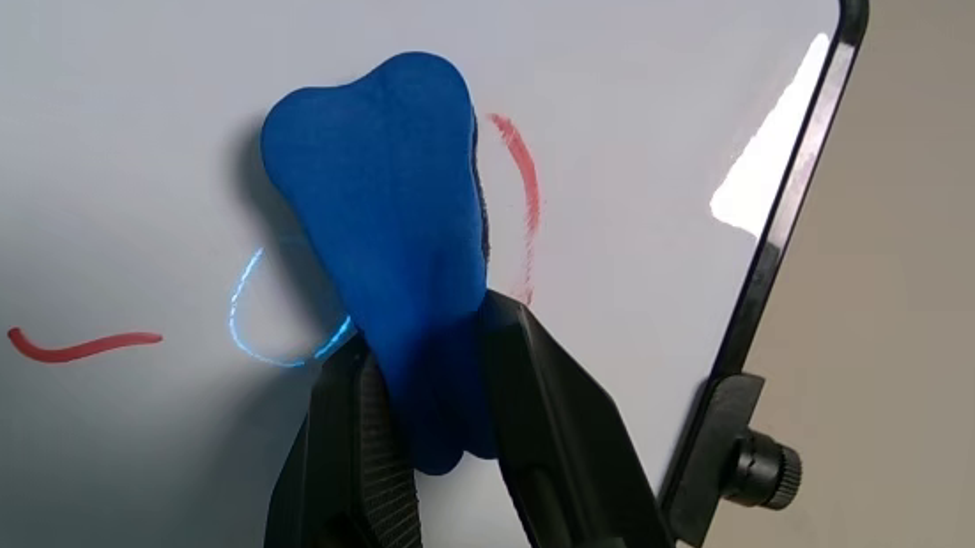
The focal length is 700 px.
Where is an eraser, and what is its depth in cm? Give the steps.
Location: (376, 195)
Opposite edges: (350, 83), (483, 456)
Apparent size = √((483 - 350)² + (456 - 83)²) = 396 px
True size ≈ 7.6 cm
Distance = focal length · true size / apparent size = 700 · 7.6 / 396 = 13.4 cm
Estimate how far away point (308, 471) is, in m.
0.099
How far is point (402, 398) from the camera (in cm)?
13.2
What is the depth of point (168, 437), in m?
0.161
